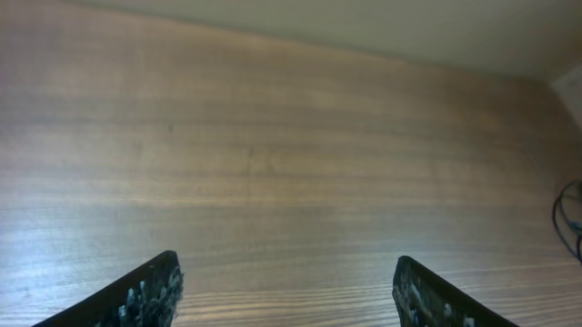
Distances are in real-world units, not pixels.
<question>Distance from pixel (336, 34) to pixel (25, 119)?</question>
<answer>582 millimetres</answer>
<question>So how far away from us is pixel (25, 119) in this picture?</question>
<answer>411 millimetres</answer>
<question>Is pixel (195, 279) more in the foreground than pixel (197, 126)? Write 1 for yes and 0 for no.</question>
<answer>1</answer>
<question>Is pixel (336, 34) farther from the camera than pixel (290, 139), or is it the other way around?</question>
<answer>pixel (336, 34)</answer>
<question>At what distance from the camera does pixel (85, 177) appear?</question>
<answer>399 millimetres</answer>
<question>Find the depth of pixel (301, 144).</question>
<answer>527 millimetres</answer>
